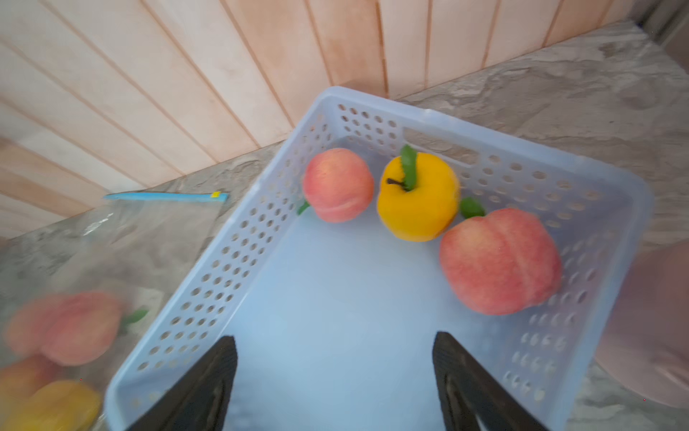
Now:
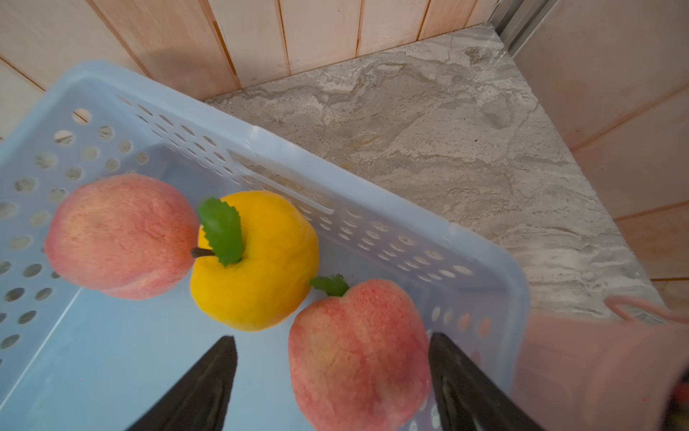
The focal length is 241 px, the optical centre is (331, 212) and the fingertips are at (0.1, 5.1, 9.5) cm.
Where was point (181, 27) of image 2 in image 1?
[363, 66]
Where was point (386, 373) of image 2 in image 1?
[523, 251]
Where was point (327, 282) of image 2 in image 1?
[472, 206]
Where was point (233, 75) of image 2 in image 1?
[385, 93]
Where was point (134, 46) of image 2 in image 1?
[335, 81]
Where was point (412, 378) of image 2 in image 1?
[544, 260]
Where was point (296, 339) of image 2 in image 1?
[450, 235]
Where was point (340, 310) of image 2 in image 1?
[484, 219]
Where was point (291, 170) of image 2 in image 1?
[450, 133]
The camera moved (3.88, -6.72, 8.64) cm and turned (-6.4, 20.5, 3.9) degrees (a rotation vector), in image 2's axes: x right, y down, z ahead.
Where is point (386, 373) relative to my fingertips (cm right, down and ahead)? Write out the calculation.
Match in image 1: (523, 251)
Lens distortion: small
With the camera's turn undone = (523, 251) rotated by (6.4, -20.5, -3.9) degrees = (409, 211)
Disparity in y = 211 - 373 = -162 px
Pixels from centre = 211 - 212 = -1 px
Depth = (focal length * move down - pixels from centre * move ahead) / disparity = (241 * (-6.72) - (-1) * 8.64) / (-162) = (-1619.52 - (-8.64)) / (-162) = -1610.88 / (-162) = 9.9 cm
Right of the camera: about 2.3 cm
Down from the camera: about 6.2 cm
Offset = (right, down, depth) - fingertips = (2.3, 6.2, 9.9) - (0.1, 5.1, 9.5) = (2.2, 1.1, 0.4) cm
Would closing now pinch that exact spot? maybe
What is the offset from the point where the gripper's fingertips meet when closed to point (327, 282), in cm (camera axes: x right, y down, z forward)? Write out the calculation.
Match in image 1: (472, 206)
Lens distortion: small
With the camera's turn undone = (472, 206) rotated by (6.4, -20.5, -3.9) degrees = (372, 175)
Disparity in y = 175 - 282 = -107 px
Pixels from centre = 175 - 212 = -37 px
Depth = (focal length * move down - pixels from centre * move ahead) / disparity = (241 * (-6.72) - (-37) * 8.64) / (-107) = (-1619.52 - (-319.68)) / (-107) = -1299.84 / (-107) = 12.1 cm
Right of the camera: about -0.2 cm
Down from the camera: about 3.3 cm
Offset = (right, down, depth) - fingertips = (-0.2, 3.3, 12.1) - (0.1, 5.1, 9.5) = (-0.3, -1.8, 2.6) cm
Would closing now pinch that exact spot? no
